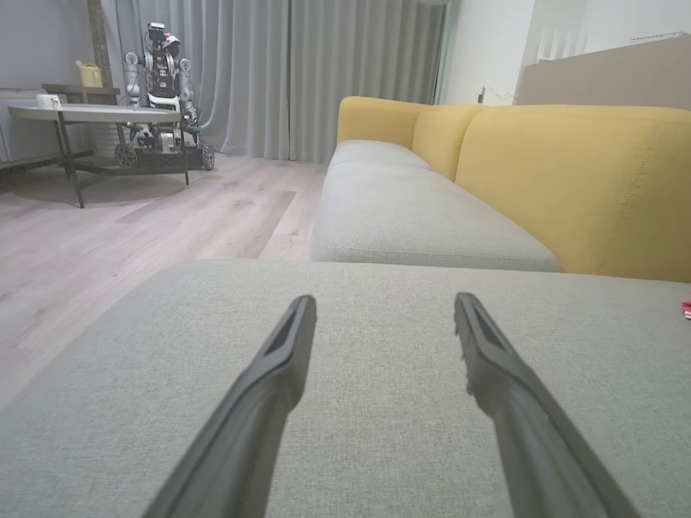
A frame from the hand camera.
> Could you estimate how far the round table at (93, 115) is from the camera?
~1759 mm
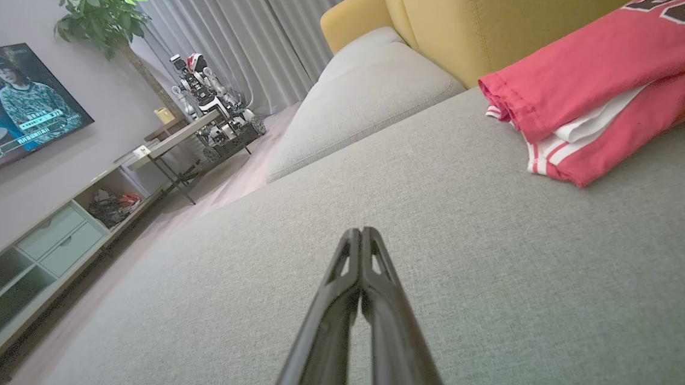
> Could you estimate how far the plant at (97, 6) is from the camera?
~2772 mm
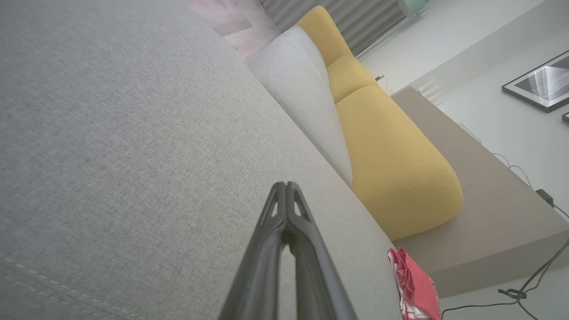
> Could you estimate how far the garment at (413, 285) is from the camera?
~500 mm
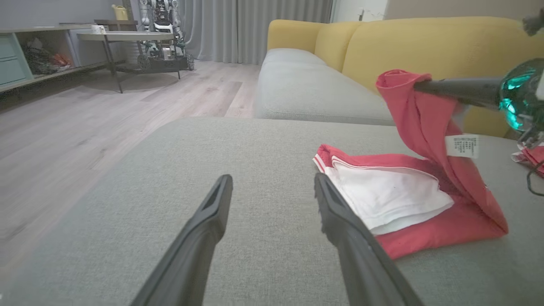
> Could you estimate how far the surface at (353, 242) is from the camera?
~66 mm
